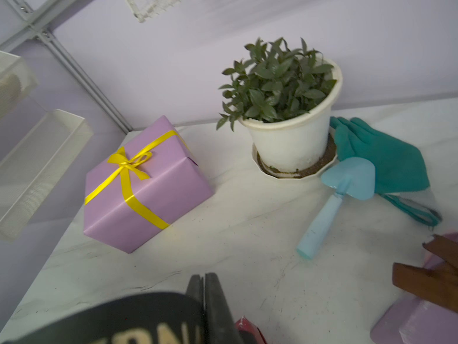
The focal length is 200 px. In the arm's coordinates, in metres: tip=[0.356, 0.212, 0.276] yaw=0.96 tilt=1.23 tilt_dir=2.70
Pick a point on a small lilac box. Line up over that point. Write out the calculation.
Small lilac box: pixel (426, 330)
Going straight down, the gripper lands at: (279, 335)
Offset right in the image ~ 0.134 m
Offset up in the image ~ -0.004 m
Image right, in the arm's axes = (cos(yaw), sin(yaw)) = (cos(0.96), sin(0.96)) = (0.574, 0.819)
Image up, in the arm's axes = (-sin(yaw), cos(yaw)) = (-0.819, 0.574)
Move = offset right * image right + offset up * image up = 0.134 * (0.574, 0.819) + (-0.004) * (-0.819, 0.574) = (0.080, 0.107) m
Target = tip + move = (0.356, 0.212) + (0.080, 0.107) = (0.436, 0.319) m
Length of the move = sqrt(0.080**2 + 0.107**2) = 0.134 m
Lined up to begin with (within 0.02 m)? 0.134 >= 0.02, so no
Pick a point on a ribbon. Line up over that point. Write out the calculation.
Ribbon: pixel (128, 190)
Going straight down, the gripper lands at: (279, 335)
Offset right in the image ~ -0.207 m
Offset up in the image ~ 0.197 m
Image right, in the arm's axes = (cos(yaw), sin(yaw)) = (cos(0.96), sin(0.96)) = (0.574, 0.819)
Image up, in the arm's axes = (-sin(yaw), cos(yaw)) = (-0.819, 0.574)
Move = offset right * image right + offset up * image up = -0.207 * (0.574, 0.819) + 0.197 * (-0.819, 0.574) = (-0.280, -0.056) m
Target = tip + move = (0.356, 0.212) + (-0.280, -0.056) = (0.076, 0.156) m
Length of the move = sqrt((-0.280)**2 + (-0.056)**2) = 0.286 m
Lined up to begin with (within 0.02 m)? 0.286 >= 0.02, so no
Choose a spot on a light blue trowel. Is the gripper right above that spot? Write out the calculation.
Light blue trowel: pixel (332, 207)
Going straight down, the gripper lands at: (279, 335)
Offset right in the image ~ 0.119 m
Offset up in the image ~ 0.143 m
Image right, in the arm's axes = (cos(yaw), sin(yaw)) = (cos(0.96), sin(0.96)) = (0.574, 0.819)
Image up, in the arm's axes = (-sin(yaw), cos(yaw)) = (-0.819, 0.574)
Move = offset right * image right + offset up * image up = 0.119 * (0.574, 0.819) + 0.143 * (-0.819, 0.574) = (-0.049, 0.180) m
Target = tip + move = (0.356, 0.212) + (-0.049, 0.180) = (0.307, 0.392) m
Length of the move = sqrt((-0.049)**2 + 0.180**2) = 0.187 m
Lined up (within 0.02 m)? 0.187 >= 0.02, so no
